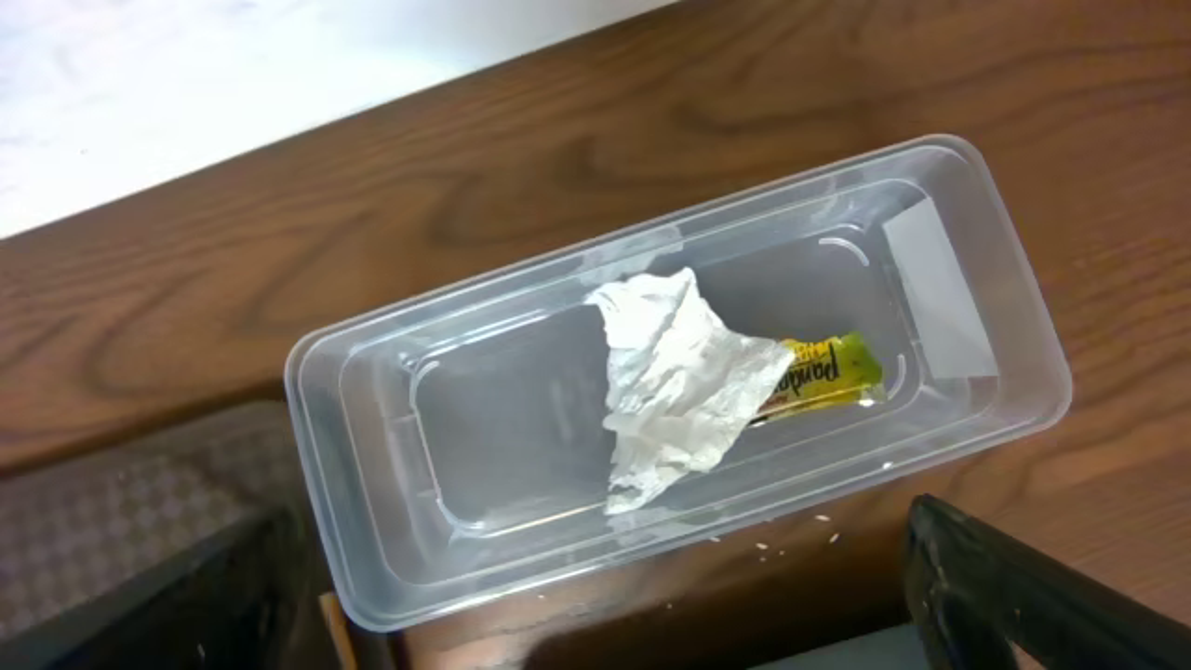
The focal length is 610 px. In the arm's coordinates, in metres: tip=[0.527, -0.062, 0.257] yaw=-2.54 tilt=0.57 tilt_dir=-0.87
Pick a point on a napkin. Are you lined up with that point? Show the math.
Napkin: at (680, 380)
Going straight down, the gripper lands at: (618, 459)
Error right in the image ≈ 0.032 m
Error up in the image ≈ 0.042 m
Image right, in the arm's axes = (cos(yaw), sin(yaw)) = (cos(-2.54), sin(-2.54)) = (-0.824, -0.566)
Image up, in the arm's axes = (-sin(yaw), cos(yaw)) = (0.566, -0.824)
Move = error right × image right + error up × image up = 0.032 × (-0.824, -0.566) + 0.042 × (0.566, -0.824) = (-0.003, -0.053) m
New position = tip + move = (0.527, -0.062) + (-0.003, -0.053) = (0.524, -0.115) m
Length of the move = √((-0.003)² + (-0.053)²) = 0.053 m
Lined up (within 0.02 m)? 0.053 ≥ 0.02, so no
